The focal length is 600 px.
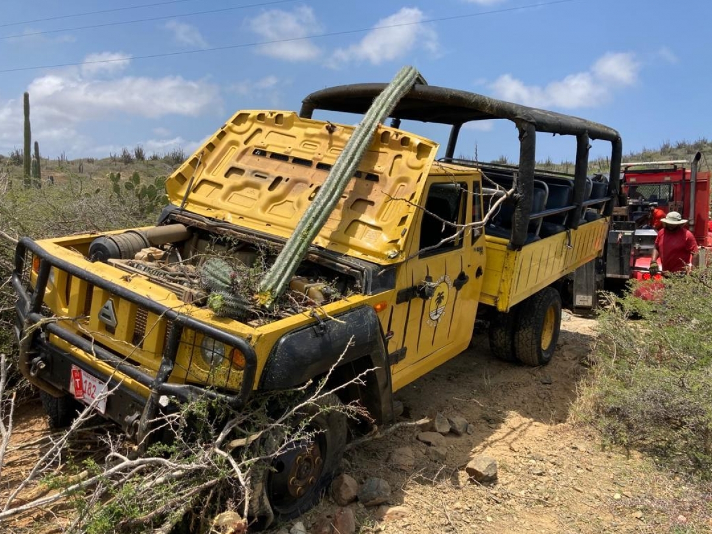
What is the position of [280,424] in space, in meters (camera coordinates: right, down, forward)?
(-0.39, 0.82, 3.14)

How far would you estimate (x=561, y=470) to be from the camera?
4.57 m

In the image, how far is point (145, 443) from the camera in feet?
10.3

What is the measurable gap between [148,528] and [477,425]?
3.11m

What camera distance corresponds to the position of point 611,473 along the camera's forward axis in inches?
180

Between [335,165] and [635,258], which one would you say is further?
[635,258]

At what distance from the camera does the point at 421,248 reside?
4.44 metres

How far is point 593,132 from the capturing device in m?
6.71

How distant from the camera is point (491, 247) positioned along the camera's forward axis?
542 centimetres

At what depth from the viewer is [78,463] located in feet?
12.8

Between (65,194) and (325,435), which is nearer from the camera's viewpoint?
(325,435)

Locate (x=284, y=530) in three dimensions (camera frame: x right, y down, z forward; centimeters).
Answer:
(-41, 150, 342)

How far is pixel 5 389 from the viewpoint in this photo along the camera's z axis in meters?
4.71

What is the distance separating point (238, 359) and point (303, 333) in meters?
0.38

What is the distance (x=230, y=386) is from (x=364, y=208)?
1854 mm

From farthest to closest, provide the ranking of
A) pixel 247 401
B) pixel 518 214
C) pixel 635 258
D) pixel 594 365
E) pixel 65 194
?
1. pixel 635 258
2. pixel 65 194
3. pixel 594 365
4. pixel 518 214
5. pixel 247 401

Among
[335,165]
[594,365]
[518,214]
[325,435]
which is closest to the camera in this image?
[325,435]

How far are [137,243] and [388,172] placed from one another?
195 centimetres

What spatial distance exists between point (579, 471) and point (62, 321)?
12.6 ft

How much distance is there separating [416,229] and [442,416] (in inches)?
69.6

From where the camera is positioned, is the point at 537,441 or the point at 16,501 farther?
the point at 537,441

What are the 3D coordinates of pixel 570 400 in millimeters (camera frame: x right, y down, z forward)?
(2130, 1324, 5974)

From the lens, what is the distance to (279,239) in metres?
4.35
